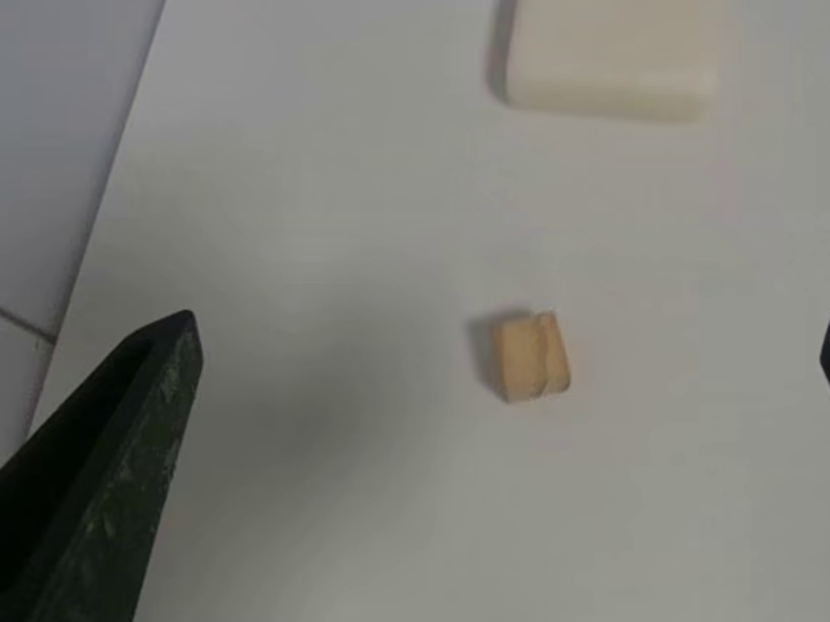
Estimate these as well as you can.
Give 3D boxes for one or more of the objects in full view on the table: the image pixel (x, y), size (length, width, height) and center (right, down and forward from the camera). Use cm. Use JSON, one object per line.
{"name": "small wooden block", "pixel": [530, 354], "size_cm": [2.8, 2.5, 2.5], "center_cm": [4.4, 2.0, 32.2]}

